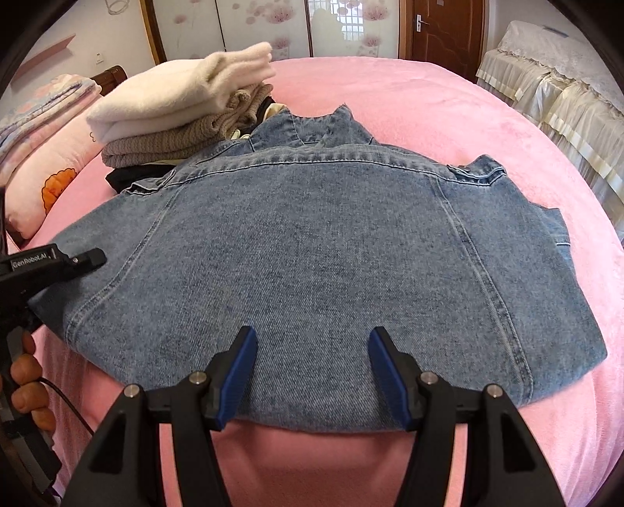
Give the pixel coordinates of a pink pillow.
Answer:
(51, 187)

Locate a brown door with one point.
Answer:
(440, 31)

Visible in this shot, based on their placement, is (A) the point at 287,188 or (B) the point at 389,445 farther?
(A) the point at 287,188

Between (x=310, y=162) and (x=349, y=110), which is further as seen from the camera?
(x=349, y=110)

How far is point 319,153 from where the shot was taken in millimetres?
234

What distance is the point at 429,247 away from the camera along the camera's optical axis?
17.5cm

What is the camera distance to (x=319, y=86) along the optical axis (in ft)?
1.597

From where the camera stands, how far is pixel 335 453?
105 mm

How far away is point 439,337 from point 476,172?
217mm

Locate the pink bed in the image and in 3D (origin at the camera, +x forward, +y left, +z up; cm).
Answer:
(487, 129), at (31.7, -34.2, 27.5)

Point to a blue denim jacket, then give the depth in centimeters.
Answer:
[312, 242], 17.0 centimeters

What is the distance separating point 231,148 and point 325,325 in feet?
0.840

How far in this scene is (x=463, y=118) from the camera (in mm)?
339

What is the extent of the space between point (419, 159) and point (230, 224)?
8.66 inches

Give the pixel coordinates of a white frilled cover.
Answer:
(565, 97)

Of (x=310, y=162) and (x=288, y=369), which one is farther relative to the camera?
(x=310, y=162)

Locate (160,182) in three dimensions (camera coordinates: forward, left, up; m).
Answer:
(0.253, 0.199, 0.113)

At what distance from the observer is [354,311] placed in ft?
0.464

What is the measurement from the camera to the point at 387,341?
0.102 meters

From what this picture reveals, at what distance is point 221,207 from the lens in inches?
7.74

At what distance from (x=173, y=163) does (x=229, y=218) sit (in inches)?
7.94

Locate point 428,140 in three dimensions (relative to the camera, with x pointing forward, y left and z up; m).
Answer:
(0.281, -0.167, 0.185)
